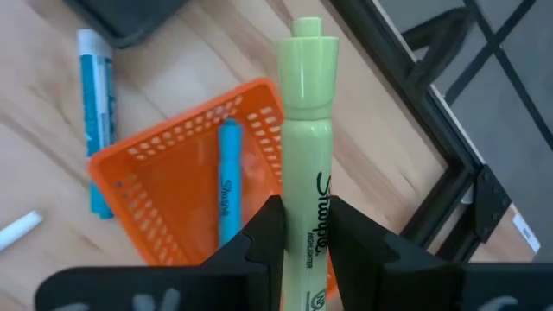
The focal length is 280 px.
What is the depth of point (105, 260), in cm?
19.5
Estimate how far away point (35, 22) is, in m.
0.18
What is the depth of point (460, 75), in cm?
132.1
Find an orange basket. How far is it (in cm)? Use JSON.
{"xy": [154, 172], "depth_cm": 20.3}
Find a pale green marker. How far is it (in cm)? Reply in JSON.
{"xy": [308, 51], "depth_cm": 7.7}
